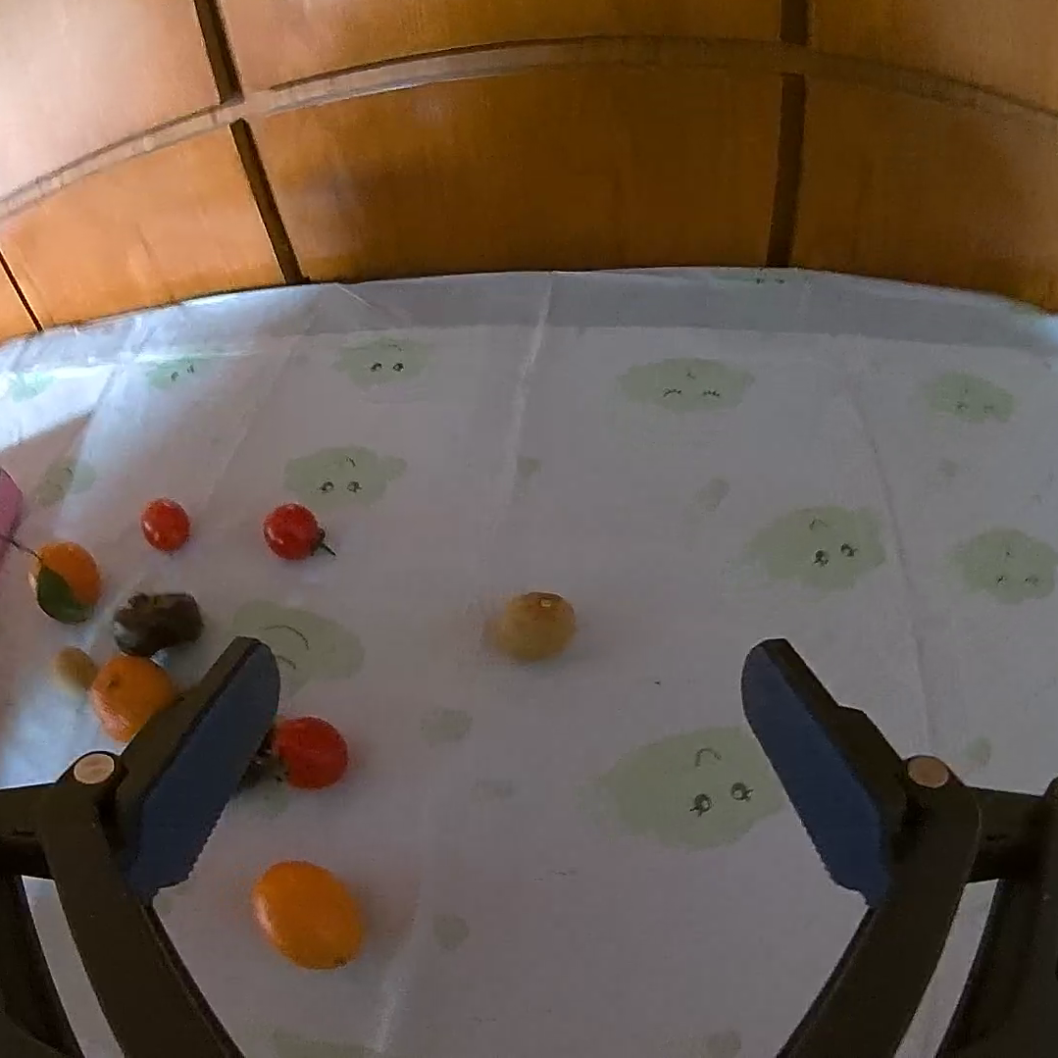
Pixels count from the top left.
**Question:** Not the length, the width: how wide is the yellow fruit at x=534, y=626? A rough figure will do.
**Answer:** ~27 mm

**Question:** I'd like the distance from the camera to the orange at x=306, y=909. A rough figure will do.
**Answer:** ~140 mm

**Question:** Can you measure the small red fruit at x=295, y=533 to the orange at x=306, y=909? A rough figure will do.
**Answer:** ~163 mm

